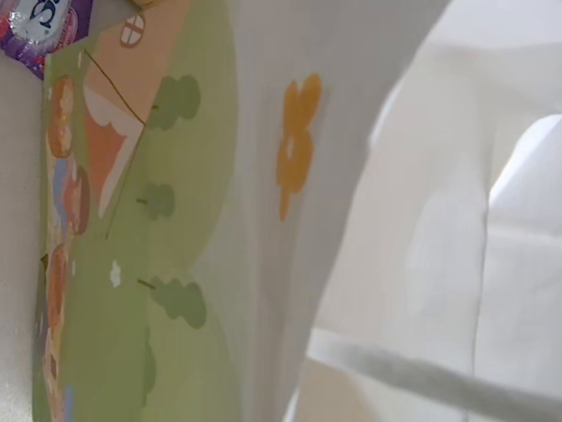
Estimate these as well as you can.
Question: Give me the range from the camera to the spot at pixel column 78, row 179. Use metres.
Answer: 0.184 m

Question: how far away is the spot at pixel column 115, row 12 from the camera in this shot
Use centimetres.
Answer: 30.0 cm

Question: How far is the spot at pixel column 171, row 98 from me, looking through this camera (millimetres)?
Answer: 132 mm

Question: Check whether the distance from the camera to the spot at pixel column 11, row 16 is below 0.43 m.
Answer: yes

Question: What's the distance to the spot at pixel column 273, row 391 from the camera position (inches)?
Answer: 3.5 in

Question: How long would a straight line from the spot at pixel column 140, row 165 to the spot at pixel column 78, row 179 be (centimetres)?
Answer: 5.5 cm

